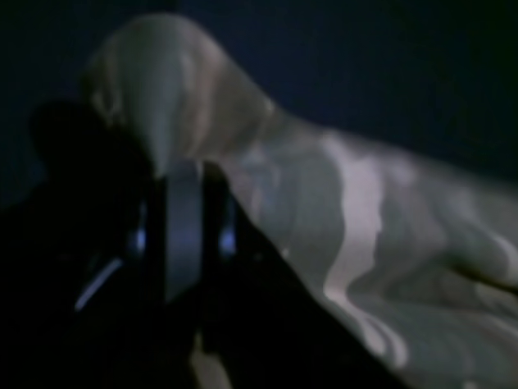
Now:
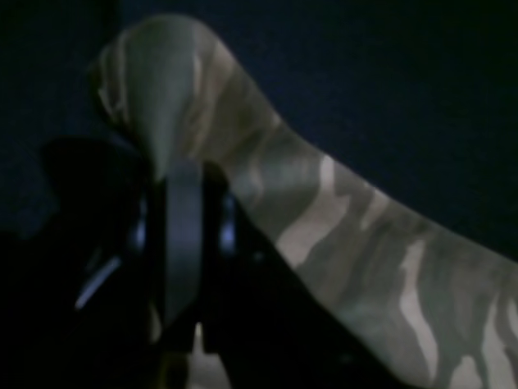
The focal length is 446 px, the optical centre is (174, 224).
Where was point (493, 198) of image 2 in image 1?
[512, 93]
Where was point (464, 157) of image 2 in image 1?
[491, 55]
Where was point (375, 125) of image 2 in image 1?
[416, 16]
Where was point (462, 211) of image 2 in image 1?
[483, 101]
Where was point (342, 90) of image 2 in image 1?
out of view
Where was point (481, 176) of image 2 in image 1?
[504, 73]
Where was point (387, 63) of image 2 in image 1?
out of view
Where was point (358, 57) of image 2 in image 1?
out of view
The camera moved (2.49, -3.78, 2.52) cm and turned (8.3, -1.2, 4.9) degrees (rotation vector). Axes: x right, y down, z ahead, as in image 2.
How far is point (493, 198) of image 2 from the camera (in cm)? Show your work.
In image 1: (512, 93)
Lens distortion: small
With the camera's turn undone = (512, 93) rotated by (-8.3, 1.2, -4.9) degrees = (505, 131)
Disparity in y = 131 − 198 = -67 px
Pixels from centre = 131 − 224 = -93 px
Depth = (focal length × move down − pixels from centre × move ahead) ÷ disparity = (446 × (-3.78) − (-93) × 2.52) ÷ (-67) = (-1685.88 − (-234.36)) ÷ (-67) = -1451.52 ÷ (-67) = 21.7 cm
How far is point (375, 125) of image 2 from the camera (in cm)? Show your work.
In image 1: (416, 16)
Lens distortion: small
With the camera's turn undone = (416, 16) rotated by (-8.3, 1.2, -4.9) degrees = (399, 69)
Disparity in y = 69 − 125 = -56 px
Pixels from centre = 69 − 224 = -155 px
Depth = (focal length × move down − pixels from centre × move ahead) ÷ disparity = (446 × (-3.78) − (-155) × 2.52) ÷ (-56) = (-1685.88 − (-390.6)) ÷ (-56) = -1295.28 ÷ (-56) = 23.1 cm
